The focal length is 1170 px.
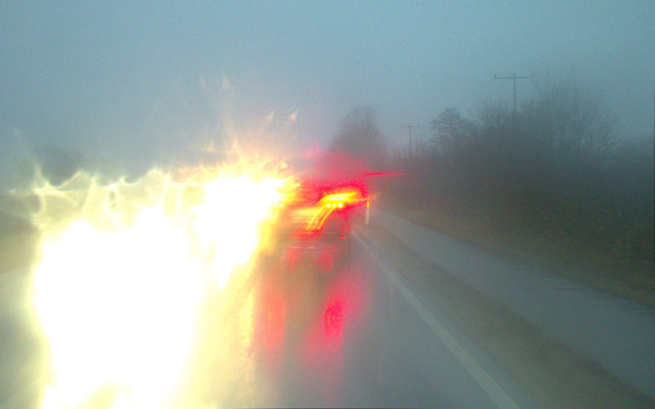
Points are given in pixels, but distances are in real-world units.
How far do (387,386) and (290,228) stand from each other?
12.4m

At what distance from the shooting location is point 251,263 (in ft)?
69.4

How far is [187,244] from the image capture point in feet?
82.8

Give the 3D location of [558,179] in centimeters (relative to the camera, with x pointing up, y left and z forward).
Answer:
(58, -662, 3322)

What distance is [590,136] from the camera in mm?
47688

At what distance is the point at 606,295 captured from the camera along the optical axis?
1867 centimetres

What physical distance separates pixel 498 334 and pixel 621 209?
12.9 m

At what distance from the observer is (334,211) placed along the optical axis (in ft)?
69.3

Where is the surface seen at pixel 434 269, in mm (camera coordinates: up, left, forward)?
(-1320, -2094, 22489)

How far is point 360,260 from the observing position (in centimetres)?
2108

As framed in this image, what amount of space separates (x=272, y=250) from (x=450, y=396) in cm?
1282

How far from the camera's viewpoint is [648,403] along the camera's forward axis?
8.89 m

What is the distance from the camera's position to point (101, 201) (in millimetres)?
25021

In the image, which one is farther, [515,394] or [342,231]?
[342,231]

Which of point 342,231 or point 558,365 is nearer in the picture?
point 558,365

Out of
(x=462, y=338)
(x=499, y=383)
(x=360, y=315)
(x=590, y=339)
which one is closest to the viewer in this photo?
(x=499, y=383)

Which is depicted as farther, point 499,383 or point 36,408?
point 499,383

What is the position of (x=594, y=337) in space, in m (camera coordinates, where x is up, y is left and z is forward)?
(-1.48, -2.91, 12.65)

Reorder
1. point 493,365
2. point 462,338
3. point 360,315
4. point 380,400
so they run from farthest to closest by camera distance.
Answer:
point 360,315, point 462,338, point 493,365, point 380,400

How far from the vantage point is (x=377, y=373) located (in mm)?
9324

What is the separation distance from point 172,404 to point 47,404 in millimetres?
891

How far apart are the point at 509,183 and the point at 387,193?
9095 millimetres

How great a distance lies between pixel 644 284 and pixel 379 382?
1250 cm
